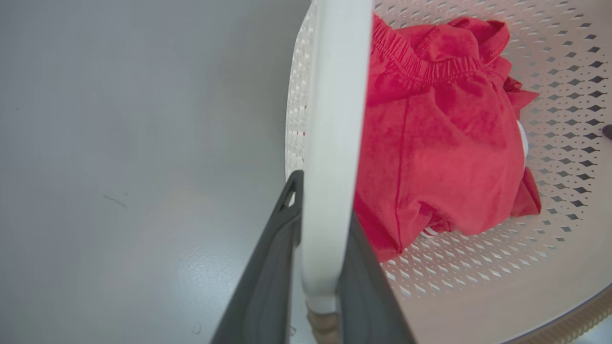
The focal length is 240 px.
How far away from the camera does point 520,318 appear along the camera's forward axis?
0.407 ft

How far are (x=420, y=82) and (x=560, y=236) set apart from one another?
0.176m

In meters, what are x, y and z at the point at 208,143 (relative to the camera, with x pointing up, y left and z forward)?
(0.018, 0.080, 0.194)

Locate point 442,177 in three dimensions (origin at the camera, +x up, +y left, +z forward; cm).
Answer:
(-0.7, -7.3, 12.3)

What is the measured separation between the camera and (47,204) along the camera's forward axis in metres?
0.168

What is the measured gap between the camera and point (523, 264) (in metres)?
0.165

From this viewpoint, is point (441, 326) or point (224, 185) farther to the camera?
point (224, 185)

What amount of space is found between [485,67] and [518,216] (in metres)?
0.149

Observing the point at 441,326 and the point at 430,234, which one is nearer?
the point at 441,326

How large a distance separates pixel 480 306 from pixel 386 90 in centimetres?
14.6

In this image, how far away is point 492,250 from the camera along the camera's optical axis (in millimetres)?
181

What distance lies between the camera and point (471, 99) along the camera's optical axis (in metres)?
0.131

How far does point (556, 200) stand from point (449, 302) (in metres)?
0.146

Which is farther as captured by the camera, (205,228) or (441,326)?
(205,228)

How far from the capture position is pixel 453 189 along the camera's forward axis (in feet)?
0.410

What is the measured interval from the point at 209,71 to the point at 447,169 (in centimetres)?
18.5

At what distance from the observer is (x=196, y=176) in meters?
0.194

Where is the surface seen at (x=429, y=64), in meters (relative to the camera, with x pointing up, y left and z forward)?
(0.065, -0.081, 0.149)

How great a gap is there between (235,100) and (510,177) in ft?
0.661

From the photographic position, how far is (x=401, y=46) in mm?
133

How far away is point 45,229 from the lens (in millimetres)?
170
